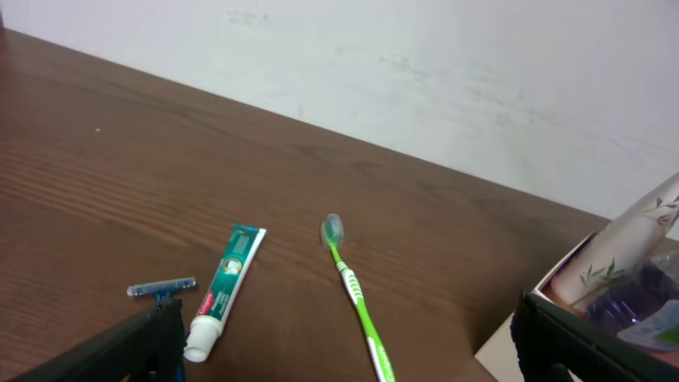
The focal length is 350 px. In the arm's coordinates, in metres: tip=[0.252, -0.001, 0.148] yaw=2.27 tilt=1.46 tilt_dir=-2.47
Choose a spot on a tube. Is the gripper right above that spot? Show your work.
Tube: pixel (229, 266)
Where the gripper would land: below the picture
Gap right in the picture: about -0.047 m
Gap up in the picture: about 0.141 m
Picture right, in the arm's axes = (cos(yaw), sin(yaw)) = (cos(2.27), sin(2.27)) = (-0.644, 0.765)
Picture up, in the arm's axes = (-sin(yaw), cos(yaw)) = (-0.765, -0.644)
Move = gap right * picture right + gap up * picture up = -0.047 * (-0.644, 0.765) + 0.141 * (-0.765, -0.644) = (-0.078, -0.127) m
Goal = tip + move = (0.252, -0.001) + (-0.078, -0.127) = (0.174, -0.128) m
Distance to move = sqrt((-0.078)^2 + (-0.127)^2) = 0.149 m
Lined up (within 0.02 m)? 0.149 >= 0.02, so no
